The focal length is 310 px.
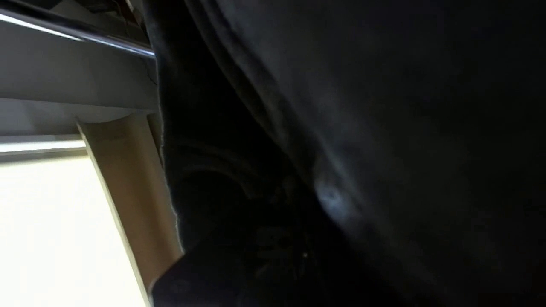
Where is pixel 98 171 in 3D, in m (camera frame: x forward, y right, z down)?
(1.114, -0.630, 0.059)

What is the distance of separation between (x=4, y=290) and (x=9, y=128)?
1.508 feet

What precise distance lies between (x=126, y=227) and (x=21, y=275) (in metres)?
0.336

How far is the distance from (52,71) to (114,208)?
554 millimetres

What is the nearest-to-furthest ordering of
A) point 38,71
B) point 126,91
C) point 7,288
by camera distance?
point 7,288 < point 38,71 < point 126,91

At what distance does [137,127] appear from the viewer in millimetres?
1296

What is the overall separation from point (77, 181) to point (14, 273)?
12.38 inches

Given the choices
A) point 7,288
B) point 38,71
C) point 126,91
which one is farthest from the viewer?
point 126,91

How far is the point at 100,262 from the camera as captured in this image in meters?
1.076

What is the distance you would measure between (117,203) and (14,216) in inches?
12.05

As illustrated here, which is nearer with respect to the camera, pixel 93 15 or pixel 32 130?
pixel 32 130

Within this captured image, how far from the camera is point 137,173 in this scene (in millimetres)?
1247

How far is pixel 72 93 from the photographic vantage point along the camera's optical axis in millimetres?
1194

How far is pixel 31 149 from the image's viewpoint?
0.978 m

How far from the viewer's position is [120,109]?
51.81 inches

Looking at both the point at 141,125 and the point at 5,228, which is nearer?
the point at 5,228

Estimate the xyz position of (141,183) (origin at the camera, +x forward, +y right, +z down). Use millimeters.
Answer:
(1255, -536, 117)

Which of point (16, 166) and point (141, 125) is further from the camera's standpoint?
point (141, 125)

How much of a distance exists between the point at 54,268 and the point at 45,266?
2.6cm

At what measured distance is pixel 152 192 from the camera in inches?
50.57

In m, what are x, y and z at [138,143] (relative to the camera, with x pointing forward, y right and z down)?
(1.283, -0.562, -0.046)

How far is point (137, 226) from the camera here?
1.211 metres

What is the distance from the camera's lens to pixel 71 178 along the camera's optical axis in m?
1.059
